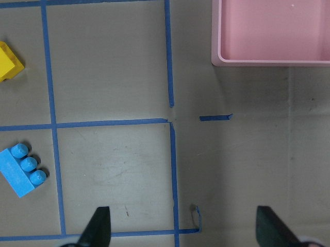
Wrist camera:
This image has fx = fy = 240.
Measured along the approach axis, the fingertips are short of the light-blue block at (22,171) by 29.6 cm.
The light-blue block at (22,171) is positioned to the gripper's left.
